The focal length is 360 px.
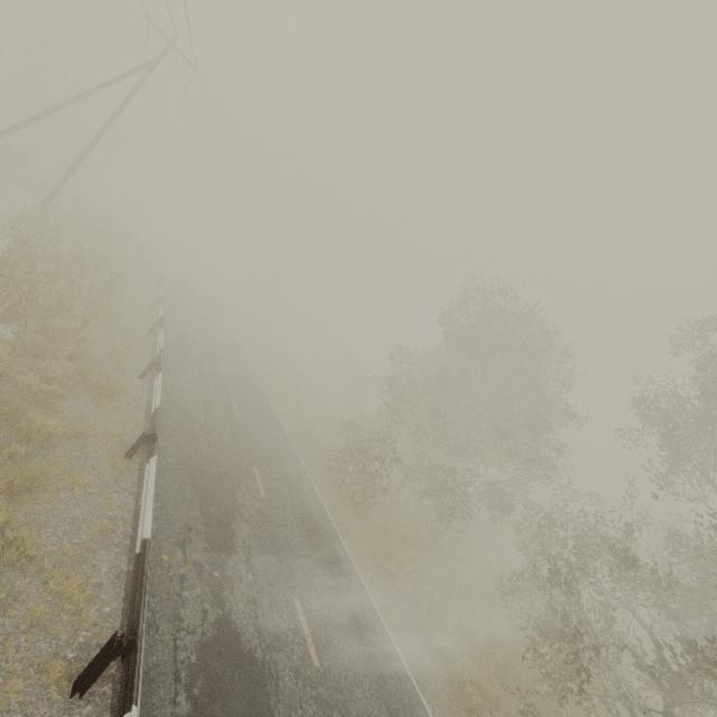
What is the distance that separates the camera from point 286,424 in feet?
67.4

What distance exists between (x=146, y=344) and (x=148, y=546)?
1217cm

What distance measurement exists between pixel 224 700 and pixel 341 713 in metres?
2.53

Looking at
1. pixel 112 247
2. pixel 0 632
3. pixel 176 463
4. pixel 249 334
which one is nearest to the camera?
pixel 0 632

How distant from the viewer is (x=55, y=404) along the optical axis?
880 cm

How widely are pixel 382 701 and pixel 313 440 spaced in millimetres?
13836

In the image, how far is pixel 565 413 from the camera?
1845 cm

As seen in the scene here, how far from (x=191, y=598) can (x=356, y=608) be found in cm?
521

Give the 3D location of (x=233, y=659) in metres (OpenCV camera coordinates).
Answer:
(-2.16, 5.20, 6.20)

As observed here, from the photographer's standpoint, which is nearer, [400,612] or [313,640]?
[313,640]

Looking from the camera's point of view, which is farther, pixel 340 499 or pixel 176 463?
pixel 340 499

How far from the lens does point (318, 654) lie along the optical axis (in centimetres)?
756

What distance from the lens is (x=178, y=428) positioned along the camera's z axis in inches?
453

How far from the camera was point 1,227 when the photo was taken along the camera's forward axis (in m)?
15.4

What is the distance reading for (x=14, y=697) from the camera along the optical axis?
13.8 feet

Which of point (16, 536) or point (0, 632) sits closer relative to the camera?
point (0, 632)

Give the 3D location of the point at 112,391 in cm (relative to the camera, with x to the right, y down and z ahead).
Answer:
(-721, 97, 1051)

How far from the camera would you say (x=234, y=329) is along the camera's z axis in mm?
34719

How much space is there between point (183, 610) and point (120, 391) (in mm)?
6702

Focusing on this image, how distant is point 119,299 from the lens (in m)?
18.7

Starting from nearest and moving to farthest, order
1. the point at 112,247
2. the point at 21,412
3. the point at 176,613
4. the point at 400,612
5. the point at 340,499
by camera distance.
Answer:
the point at 176,613, the point at 21,412, the point at 400,612, the point at 340,499, the point at 112,247
